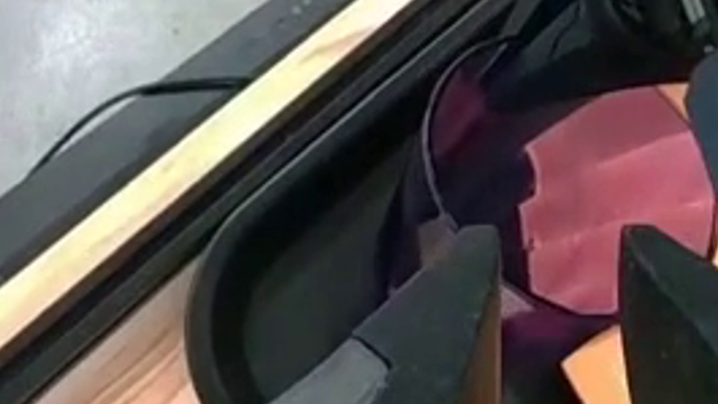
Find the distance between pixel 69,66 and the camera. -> 135.3 cm
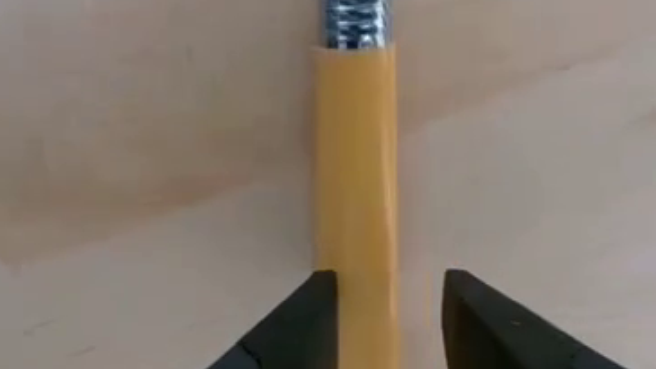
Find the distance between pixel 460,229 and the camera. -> 12.4 cm
